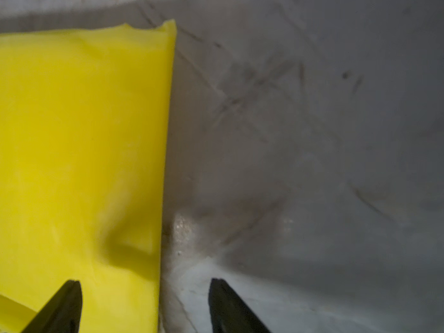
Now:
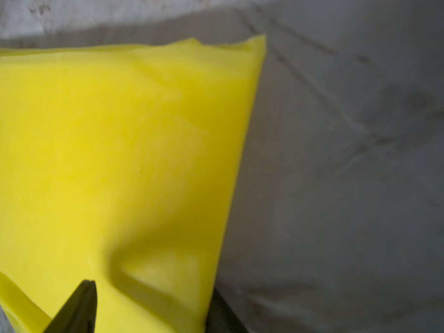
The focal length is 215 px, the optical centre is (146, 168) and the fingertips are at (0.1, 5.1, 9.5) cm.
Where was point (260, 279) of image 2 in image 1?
[174, 215]
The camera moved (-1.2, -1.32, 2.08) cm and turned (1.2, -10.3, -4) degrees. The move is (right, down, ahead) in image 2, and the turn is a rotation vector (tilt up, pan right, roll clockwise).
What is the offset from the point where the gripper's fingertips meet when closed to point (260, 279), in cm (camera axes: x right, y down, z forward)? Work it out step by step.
Same point in image 1: (174, 215)
Lens distortion: small
With the camera's turn undone = (174, 215) rotated by (-1.2, 10.3, 4) degrees = (211, 225)
Shift in y = 225 - 279 = -54 px
Pixels from centre = 225 - 168 = 57 px
Depth = (focal length * move down - pixels from centre * move ahead) / shift = (215 * (-1.32) - 57 * 2.08) / (-54) = (-283.8 - 118.56) / (-54) = -402.36 / (-54) = 7.5 cm
Right of the camera: about 4.0 cm
Down from the camera: about 3.6 cm
Offset = (right, down, depth) - fingertips = (4.0, 3.6, 7.5) - (0.1, 5.1, 9.5) = (3.9, -1.5, -2.0) cm
Would closing now pinch that exact spot? no
